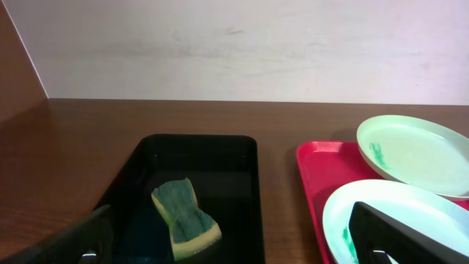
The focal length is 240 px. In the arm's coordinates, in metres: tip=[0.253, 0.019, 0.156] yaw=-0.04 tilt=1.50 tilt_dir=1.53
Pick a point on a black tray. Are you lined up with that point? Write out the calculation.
Black tray: pixel (214, 160)
Going straight down, the gripper lands: below the image
Gap right in the image ≈ -0.034 m
Gap up in the image ≈ 0.257 m
Image right, in the arm's axes = (cos(yaw), sin(yaw)) = (cos(-0.04), sin(-0.04)) = (0.999, -0.040)
Image up, in the arm's axes = (-sin(yaw), cos(yaw)) = (0.040, 0.999)
Move = gap right * image right + gap up * image up = -0.034 * (0.999, -0.040) + 0.257 * (0.040, 0.999) = (-0.024, 0.258) m
New position = tip + move = (0.253, 0.019) + (-0.024, 0.258) = (0.229, 0.277) m
Distance to move = sqrt((-0.024)^2 + 0.258^2) = 0.259 m
Lined up (within 0.02 m)? 0.259 >= 0.02, so no
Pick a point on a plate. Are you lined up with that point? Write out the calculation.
Plate: pixel (412, 149)
Going straight down, the gripper lands: below the image
Gap right in the image ≈ 0.304 m
Gap up in the image ≈ 0.268 m
Image right, in the arm's axes = (cos(yaw), sin(yaw)) = (cos(-0.04), sin(-0.04)) = (0.999, -0.040)
Image up, in the arm's axes = (-sin(yaw), cos(yaw)) = (0.040, 0.999)
Move = gap right * image right + gap up * image up = 0.304 * (0.999, -0.040) + 0.268 * (0.040, 0.999) = (0.314, 0.256) m
New position = tip + move = (0.253, 0.019) + (0.314, 0.256) = (0.567, 0.275) m
Distance to move = sqrt(0.314^2 + 0.256^2) = 0.405 m
Lined up (within 0.02 m)? 0.405 >= 0.02, so no
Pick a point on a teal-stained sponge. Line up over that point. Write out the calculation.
Teal-stained sponge: pixel (194, 229)
Going straight down, the gripper lands: below the image
Gap right in the image ≈ -0.042 m
Gap up in the image ≈ 0.101 m
Image right, in the arm's axes = (cos(yaw), sin(yaw)) = (cos(-0.04), sin(-0.04)) = (0.999, -0.040)
Image up, in the arm's axes = (-sin(yaw), cos(yaw)) = (0.040, 0.999)
Move = gap right * image right + gap up * image up = -0.042 * (0.999, -0.040) + 0.101 * (0.040, 0.999) = (-0.038, 0.103) m
New position = tip + move = (0.253, 0.019) + (-0.038, 0.103) = (0.215, 0.122) m
Distance to move = sqrt((-0.038)^2 + 0.103^2) = 0.110 m
Lined up before moving (within 0.02 m)? 0.110 >= 0.02, so no
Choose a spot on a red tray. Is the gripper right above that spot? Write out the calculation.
Red tray: pixel (333, 165)
Going straight down, the gripper lands: below the image
Gap right in the image ≈ 0.161 m
Gap up in the image ≈ 0.245 m
Image right, in the arm's axes = (cos(yaw), sin(yaw)) = (cos(-0.04), sin(-0.04)) = (0.999, -0.040)
Image up, in the arm's axes = (-sin(yaw), cos(yaw)) = (0.040, 0.999)
Move = gap right * image right + gap up * image up = 0.161 * (0.999, -0.040) + 0.245 * (0.040, 0.999) = (0.171, 0.238) m
New position = tip + move = (0.253, 0.019) + (0.171, 0.238) = (0.424, 0.257) m
Distance to move = sqrt(0.171^2 + 0.238^2) = 0.293 m
Lined up (within 0.02 m)? 0.293 >= 0.02, so no
